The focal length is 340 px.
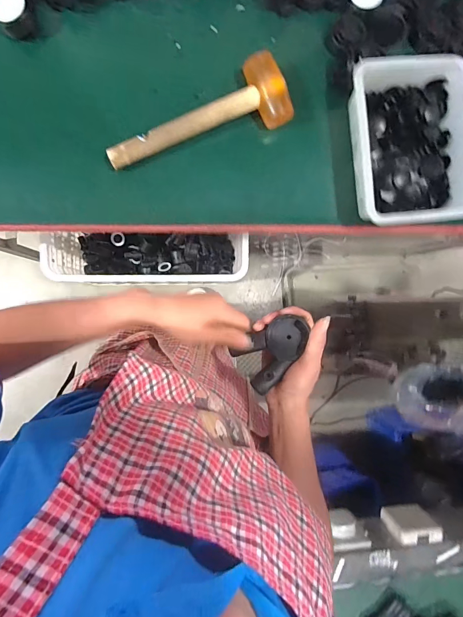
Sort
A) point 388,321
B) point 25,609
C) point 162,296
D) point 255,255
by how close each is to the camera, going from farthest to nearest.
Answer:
point 255,255
point 388,321
point 162,296
point 25,609

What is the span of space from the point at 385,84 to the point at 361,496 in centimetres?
104.8

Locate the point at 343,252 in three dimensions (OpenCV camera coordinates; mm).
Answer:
(466, -232, 1423)

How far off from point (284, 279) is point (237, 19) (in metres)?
0.947

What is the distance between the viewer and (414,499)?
4.391 feet

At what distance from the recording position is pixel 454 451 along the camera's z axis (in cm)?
126.6

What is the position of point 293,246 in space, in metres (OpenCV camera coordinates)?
(0.255, -0.255, 1.406)

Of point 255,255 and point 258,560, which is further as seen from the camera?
point 255,255

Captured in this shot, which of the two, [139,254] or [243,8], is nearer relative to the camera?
[243,8]

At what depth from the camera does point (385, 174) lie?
0.549 meters

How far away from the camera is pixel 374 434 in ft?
4.727

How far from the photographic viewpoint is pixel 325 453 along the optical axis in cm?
132.2

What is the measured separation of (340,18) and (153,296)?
52.0 centimetres

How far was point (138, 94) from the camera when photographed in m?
0.526

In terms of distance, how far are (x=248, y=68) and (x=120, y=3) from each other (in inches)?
8.68

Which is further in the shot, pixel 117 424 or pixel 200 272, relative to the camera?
pixel 200 272

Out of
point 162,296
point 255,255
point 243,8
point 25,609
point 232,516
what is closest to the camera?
point 25,609

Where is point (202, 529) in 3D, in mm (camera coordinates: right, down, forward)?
(-17, 134, 206)

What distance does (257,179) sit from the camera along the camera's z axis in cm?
54.4

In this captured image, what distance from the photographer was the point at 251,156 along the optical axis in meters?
0.537

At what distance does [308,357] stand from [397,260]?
1.145 metres

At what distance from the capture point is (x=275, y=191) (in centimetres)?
55.0

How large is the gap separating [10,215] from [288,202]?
424 millimetres
